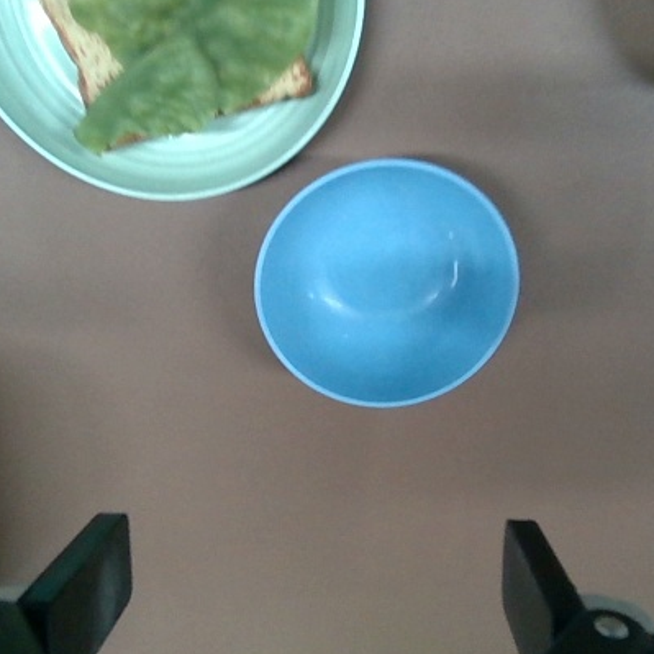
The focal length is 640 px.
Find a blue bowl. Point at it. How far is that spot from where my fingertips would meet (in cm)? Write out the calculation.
Where the fingertips would meet: pixel (317, 553), depth ≈ 16.4 cm
Blue bowl: pixel (387, 282), depth ≈ 37.2 cm
Ahead = object depth − fingertip depth = 37.2 − 16.4 = 20.8 cm
Right of the fingertips ≈ 2.8 cm
Down from the fingertips ≈ -8.0 cm
Distance = √(ahead² + right² + down²) = √(20.8² + 2.8² + (-8.0)²) = 22.5 cm
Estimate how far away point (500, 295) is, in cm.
33.6
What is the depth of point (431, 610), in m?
0.478
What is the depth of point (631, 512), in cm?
44.9
